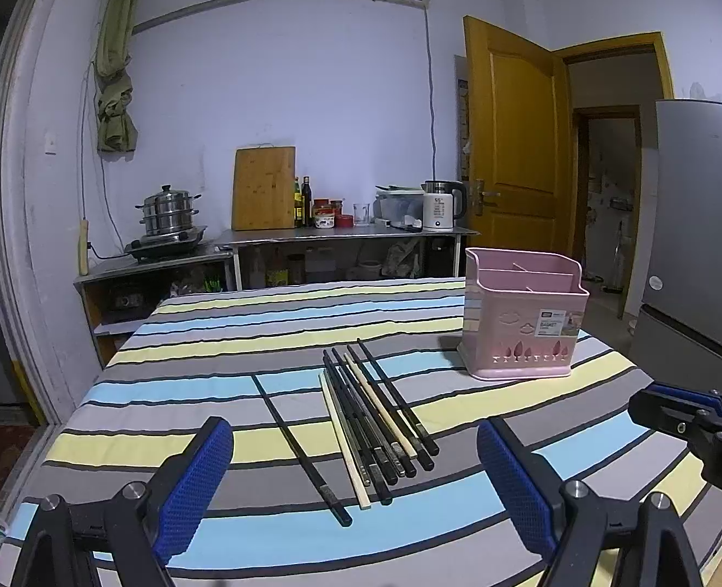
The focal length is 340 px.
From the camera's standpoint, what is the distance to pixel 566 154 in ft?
5.490

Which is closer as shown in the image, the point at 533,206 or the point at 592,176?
the point at 533,206

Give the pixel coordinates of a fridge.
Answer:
(704, 249)

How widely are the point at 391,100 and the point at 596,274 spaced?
9.984ft

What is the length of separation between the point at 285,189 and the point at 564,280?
148.0cm

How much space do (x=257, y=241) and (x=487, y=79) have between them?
141.6cm

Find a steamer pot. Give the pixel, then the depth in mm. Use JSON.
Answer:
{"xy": [165, 211], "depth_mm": 1243}

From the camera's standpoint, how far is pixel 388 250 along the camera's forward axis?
5.930 ft

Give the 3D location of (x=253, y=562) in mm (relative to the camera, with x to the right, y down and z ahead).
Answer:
(-67, 165, 150)

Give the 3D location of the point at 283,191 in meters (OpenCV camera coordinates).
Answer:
(-0.387, -0.523, 1.610)

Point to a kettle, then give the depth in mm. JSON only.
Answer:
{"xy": [438, 204], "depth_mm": 1444}

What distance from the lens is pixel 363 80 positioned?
160.2 cm

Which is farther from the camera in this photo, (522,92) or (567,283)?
(522,92)

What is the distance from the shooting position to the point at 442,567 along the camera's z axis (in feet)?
0.493

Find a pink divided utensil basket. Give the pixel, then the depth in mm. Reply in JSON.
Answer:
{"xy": [520, 322], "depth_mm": 345}

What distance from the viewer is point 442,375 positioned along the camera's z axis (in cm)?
37.5

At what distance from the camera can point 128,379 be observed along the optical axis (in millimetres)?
348

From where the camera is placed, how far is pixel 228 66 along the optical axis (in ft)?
4.554

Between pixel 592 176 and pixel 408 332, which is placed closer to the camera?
pixel 408 332

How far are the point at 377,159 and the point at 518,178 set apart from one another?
78.1 centimetres

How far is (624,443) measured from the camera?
232mm
